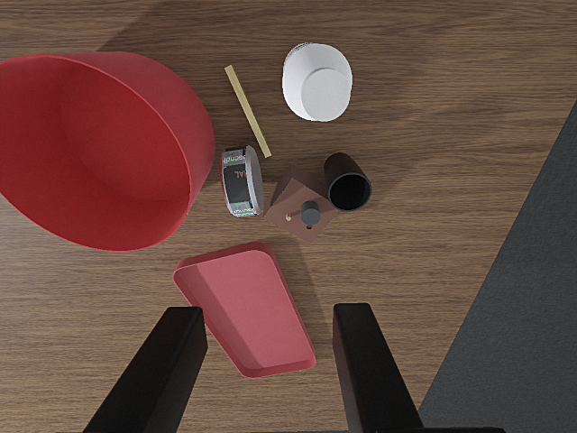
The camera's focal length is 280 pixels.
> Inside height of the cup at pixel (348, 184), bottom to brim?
About 71 millimetres
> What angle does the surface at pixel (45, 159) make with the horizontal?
About 89 deg
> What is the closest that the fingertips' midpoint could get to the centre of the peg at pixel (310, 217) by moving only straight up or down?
About 101 millimetres
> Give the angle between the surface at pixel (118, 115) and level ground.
About 0 deg
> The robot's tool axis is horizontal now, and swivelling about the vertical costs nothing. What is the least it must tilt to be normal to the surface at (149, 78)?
About 1 deg
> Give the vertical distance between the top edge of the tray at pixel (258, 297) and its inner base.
About 19 millimetres
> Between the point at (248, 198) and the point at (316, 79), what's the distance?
About 165 millimetres
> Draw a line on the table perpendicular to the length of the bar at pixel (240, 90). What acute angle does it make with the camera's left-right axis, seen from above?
About 20 deg
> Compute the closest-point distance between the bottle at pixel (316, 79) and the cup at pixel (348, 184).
About 74 millimetres
